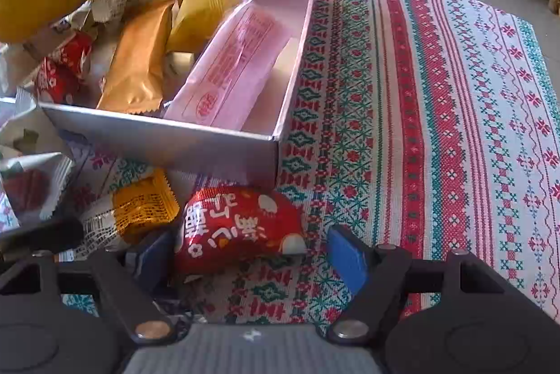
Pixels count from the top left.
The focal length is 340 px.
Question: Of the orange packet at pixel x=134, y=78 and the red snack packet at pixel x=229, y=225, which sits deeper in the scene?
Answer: the orange packet

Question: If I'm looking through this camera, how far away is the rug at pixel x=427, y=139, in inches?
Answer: 7.3 inches

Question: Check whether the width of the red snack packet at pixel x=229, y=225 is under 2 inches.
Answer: yes

